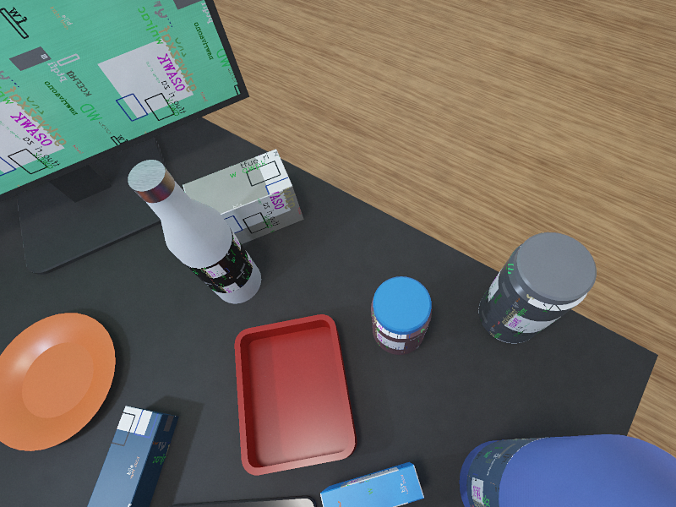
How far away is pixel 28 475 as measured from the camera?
0.457 meters

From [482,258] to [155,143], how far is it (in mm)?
961

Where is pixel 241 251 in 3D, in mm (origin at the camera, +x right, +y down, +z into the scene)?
(-106, -2, 454)

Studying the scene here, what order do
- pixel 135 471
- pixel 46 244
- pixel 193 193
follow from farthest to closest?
pixel 46 244, pixel 193 193, pixel 135 471

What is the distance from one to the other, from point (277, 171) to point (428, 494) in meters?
0.388

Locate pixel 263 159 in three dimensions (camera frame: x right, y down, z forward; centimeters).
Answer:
(-9.3, -11.7, 51.1)

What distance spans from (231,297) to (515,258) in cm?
31.8

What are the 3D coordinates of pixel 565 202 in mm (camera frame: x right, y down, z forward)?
(718, -161, 1301)

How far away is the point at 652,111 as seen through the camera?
1416 mm

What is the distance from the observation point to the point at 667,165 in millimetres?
1322

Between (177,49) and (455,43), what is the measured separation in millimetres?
1468

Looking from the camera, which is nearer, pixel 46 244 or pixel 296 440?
pixel 296 440

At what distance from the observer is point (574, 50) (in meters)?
1.568

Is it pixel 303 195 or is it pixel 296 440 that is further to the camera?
pixel 303 195

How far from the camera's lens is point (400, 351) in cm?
45.3

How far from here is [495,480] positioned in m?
0.292

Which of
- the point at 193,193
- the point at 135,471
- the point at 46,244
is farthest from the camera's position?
the point at 46,244

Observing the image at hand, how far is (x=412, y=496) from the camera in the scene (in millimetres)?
352

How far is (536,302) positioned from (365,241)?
23.7 centimetres

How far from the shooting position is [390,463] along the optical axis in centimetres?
42.8

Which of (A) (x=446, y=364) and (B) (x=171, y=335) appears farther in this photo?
(B) (x=171, y=335)

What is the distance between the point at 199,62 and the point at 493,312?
44.4cm

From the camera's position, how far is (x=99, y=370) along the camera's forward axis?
1.607 feet
